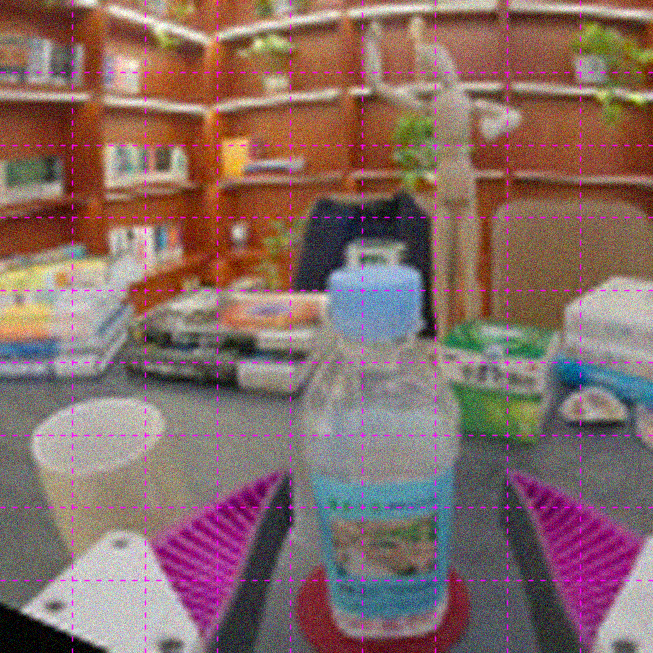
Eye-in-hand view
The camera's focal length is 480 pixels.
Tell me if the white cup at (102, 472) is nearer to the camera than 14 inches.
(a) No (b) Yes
b
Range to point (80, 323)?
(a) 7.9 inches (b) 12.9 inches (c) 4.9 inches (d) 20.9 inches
d
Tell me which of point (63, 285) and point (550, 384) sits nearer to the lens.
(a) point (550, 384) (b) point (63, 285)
a
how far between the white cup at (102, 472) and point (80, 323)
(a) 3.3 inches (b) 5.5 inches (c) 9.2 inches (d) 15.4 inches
d
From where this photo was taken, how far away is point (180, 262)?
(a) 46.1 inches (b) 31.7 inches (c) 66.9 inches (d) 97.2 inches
d
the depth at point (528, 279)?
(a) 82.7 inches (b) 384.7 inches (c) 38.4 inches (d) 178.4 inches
c
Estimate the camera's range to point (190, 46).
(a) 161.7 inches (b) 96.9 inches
b
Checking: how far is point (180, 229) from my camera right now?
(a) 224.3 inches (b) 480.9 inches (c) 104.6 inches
c
